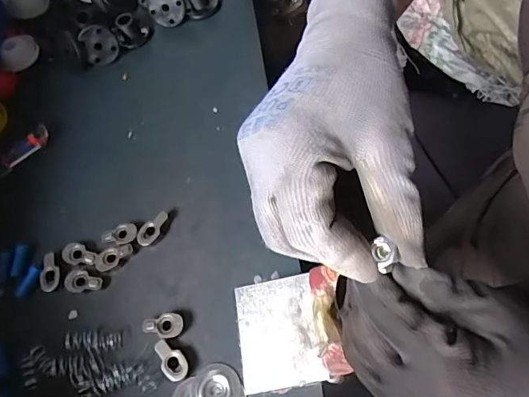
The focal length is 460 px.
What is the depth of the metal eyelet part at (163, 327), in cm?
35.3
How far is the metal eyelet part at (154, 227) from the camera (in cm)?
39.3
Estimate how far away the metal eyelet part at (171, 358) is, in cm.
33.9
